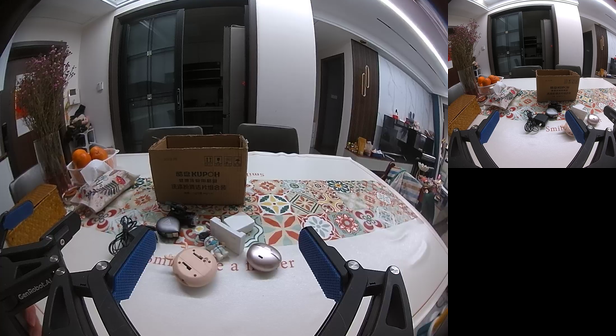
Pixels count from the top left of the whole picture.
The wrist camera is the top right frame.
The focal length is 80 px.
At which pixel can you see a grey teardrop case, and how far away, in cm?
(551,112), 31.2 cm

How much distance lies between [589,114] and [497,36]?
81.09 inches

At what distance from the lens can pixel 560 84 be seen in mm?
367

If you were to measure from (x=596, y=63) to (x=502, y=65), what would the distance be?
3017 millimetres

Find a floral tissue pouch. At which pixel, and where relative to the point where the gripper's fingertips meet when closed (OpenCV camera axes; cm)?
[502, 96], offset (-15.5, 2.3, 26.3)

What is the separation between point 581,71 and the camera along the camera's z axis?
1539 millimetres

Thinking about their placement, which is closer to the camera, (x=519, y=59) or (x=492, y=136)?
(x=492, y=136)

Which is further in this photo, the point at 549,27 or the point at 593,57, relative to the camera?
the point at 593,57

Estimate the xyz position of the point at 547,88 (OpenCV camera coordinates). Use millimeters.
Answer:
(74, 22, 383)

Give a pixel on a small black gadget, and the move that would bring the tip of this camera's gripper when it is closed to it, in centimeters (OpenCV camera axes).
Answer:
(554, 105), offset (10.5, 5.9, 22.3)

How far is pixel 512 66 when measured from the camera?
175.4 centimetres

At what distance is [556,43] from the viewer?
1383mm

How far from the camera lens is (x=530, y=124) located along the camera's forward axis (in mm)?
275

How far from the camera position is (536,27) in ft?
5.63

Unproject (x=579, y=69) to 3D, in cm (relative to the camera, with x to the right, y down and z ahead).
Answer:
(63.8, -19.5, 91.7)

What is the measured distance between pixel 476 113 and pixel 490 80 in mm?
284

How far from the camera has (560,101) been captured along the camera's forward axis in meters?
0.42

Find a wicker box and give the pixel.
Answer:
[459,114]

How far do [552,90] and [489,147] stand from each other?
0.37 meters

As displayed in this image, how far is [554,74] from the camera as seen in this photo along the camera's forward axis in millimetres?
494

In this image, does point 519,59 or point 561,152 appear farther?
point 519,59

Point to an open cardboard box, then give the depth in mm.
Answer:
(557, 85), 372 mm
